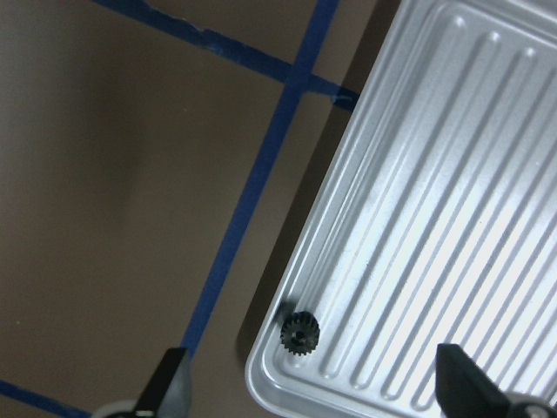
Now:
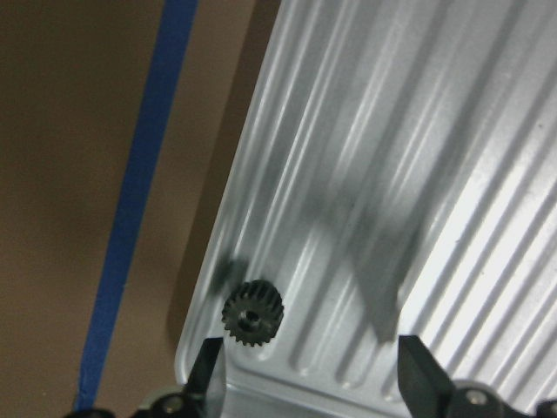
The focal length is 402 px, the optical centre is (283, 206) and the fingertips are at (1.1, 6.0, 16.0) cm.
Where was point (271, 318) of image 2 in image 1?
[313, 336]
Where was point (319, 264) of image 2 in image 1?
[343, 301]
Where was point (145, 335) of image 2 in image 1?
[221, 350]
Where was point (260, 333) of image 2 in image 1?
[306, 346]
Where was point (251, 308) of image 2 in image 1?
[301, 329]
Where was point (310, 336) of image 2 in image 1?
[335, 351]
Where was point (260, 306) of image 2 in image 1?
[307, 328]
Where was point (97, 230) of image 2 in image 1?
[198, 275]
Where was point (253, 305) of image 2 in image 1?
[303, 327]
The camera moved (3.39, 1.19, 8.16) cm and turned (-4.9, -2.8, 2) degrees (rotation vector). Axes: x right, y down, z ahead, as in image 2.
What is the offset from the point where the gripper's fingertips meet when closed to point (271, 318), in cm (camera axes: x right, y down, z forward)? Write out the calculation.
Match in image 1: (313, 336)
Lens distortion: small
Corrected for the turn = (313, 336) rotated by (4.9, 2.8, -2) degrees = (336, 298)
Parallax in x = 336 - 271 = 65 px
Pixels from centre = 336 - 283 = 53 px
Depth = (focal length * move right - pixels from centre * move ahead) / parallax = (402 * 3.39 - 53 * 8.16) / 65 = (1362.78 - 432.48) / 65 = 930.3 / 65 = 14.3 cm
Right of the camera = (x - centre x) * depth / focal length = (271 - 283) * 14.3 / 402 = -0.4 cm
Down from the camera = (y - centre y) * depth / focal length = (318 - 206) * 14.3 / 402 = 4.0 cm
Offset = (right, down, depth) - fingertips = (-0.4, 4.0, 14.3) - (1.1, 6.0, 16.0) = (-1.5, -2.0, -1.7) cm
Is that point where the fingertips would close? no
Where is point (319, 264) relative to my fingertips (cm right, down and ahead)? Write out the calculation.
Match in image 1: (343, 301)
Lens distortion: small
Corrected for the turn = (343, 301) rotated by (4.9, 2.8, -2) degrees = (365, 264)
Parallax in x = 365 - 319 = 46 px
Pixels from centre = 365 - 283 = 82 px
Depth = (focal length * move right - pixels from centre * move ahead) / parallax = (402 * 3.39 - 82 * 8.16) / 46 = (1362.78 - 669.12) / 46 = 693.66 / 46 = 15.1 cm
Right of the camera = (x - centre x) * depth / focal length = (319 - 283) * 15.1 / 402 = 1.4 cm
Down from the camera = (y - centre y) * depth / focal length = (264 - 206) * 15.1 / 402 = 2.2 cm
Offset = (right, down, depth) - fingertips = (1.4, 2.2, 15.1) - (1.1, 6.0, 16.0) = (0.3, -3.8, -0.9) cm
Is that point where the fingertips would close? no
